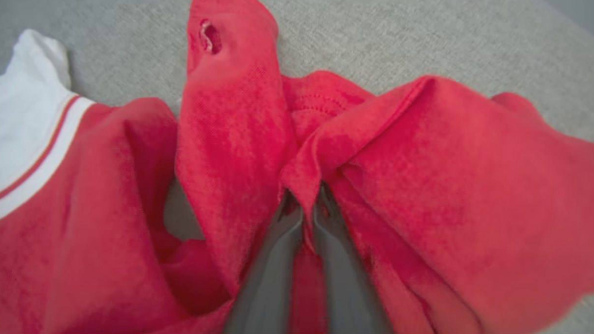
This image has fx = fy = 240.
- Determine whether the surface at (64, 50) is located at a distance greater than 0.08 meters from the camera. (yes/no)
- yes
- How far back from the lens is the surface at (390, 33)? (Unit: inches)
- roughly 4.9 inches
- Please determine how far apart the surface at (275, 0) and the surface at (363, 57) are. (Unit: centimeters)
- roughly 5.9 centimeters
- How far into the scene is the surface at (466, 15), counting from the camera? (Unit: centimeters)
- roughly 13.0 centimeters
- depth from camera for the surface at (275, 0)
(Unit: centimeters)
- roughly 12.9 centimeters
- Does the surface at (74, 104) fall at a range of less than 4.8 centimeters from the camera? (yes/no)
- no
